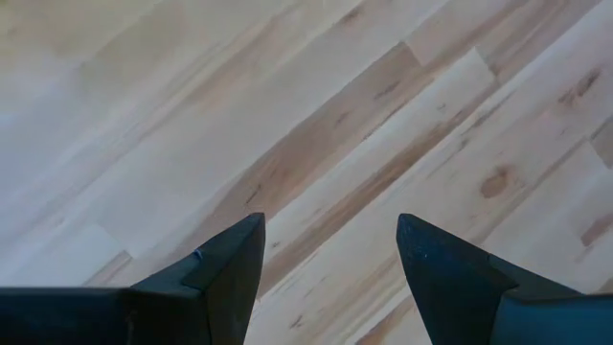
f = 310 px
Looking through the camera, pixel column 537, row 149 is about 28.1 cm away.
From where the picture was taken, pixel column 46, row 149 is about 21.9 cm away.
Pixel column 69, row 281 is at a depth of 22.7 cm.
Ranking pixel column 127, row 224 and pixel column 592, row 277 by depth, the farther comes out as pixel column 592, row 277.
